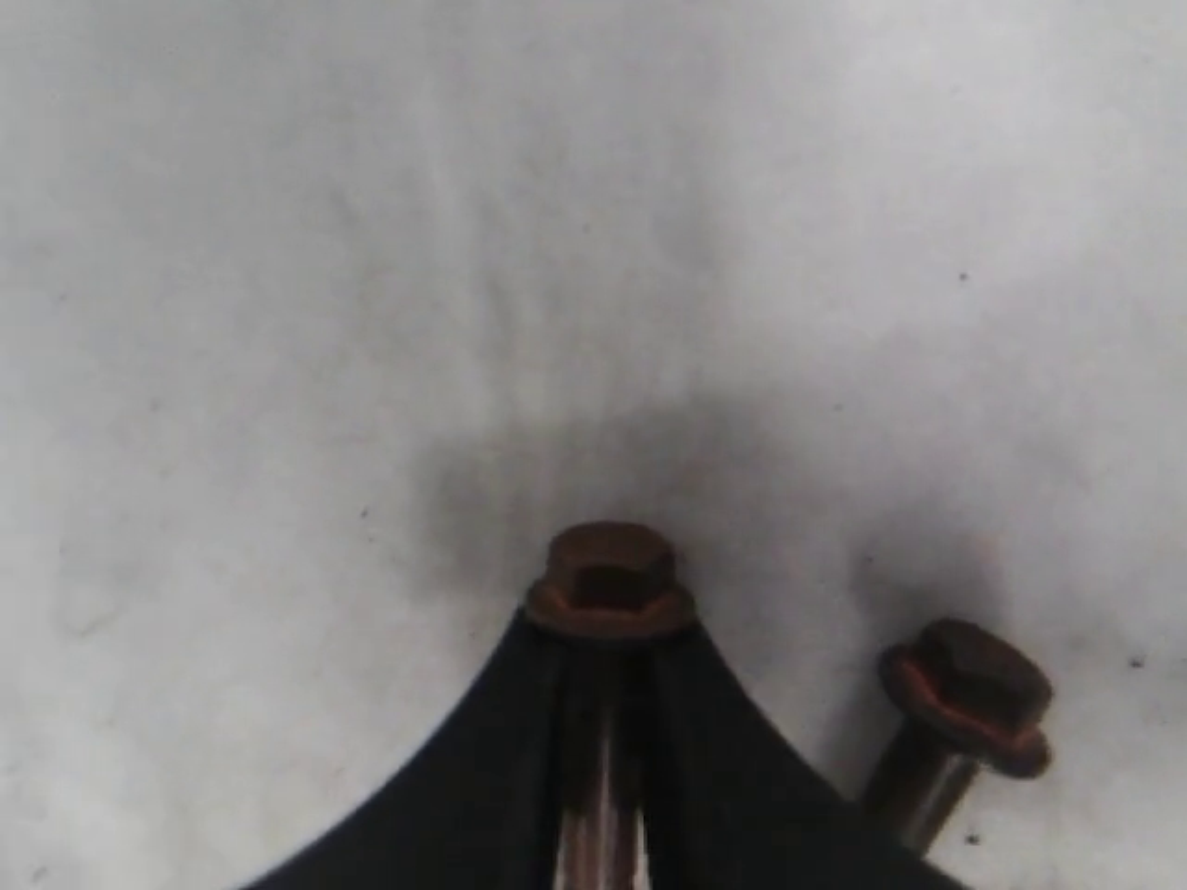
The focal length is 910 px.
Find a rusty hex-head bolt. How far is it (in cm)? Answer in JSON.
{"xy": [974, 699], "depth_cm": 11.2}
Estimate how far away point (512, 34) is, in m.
0.114
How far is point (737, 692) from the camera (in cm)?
9.1
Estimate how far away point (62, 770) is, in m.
0.147
